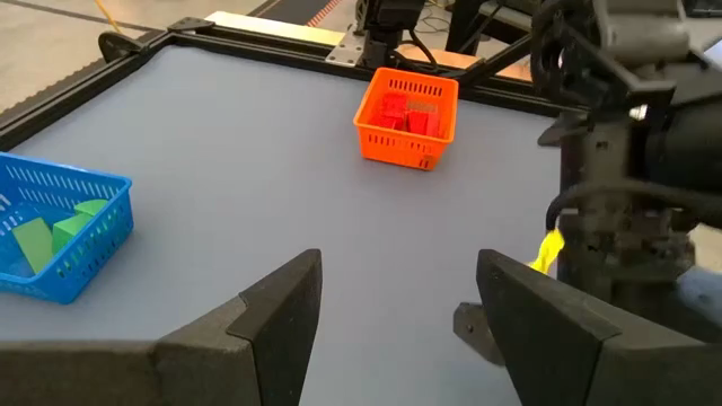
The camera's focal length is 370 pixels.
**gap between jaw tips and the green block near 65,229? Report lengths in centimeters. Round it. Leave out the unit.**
32

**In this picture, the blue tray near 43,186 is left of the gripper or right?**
left

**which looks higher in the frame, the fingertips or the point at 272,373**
the fingertips

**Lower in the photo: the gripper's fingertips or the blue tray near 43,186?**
the gripper's fingertips

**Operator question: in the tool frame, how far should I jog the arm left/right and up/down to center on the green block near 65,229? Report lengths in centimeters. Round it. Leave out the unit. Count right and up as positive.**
-26, -7

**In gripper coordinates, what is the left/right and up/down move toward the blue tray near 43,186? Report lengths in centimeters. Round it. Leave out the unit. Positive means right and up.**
-32, -5

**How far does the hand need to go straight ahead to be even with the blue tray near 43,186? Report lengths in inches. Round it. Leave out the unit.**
9

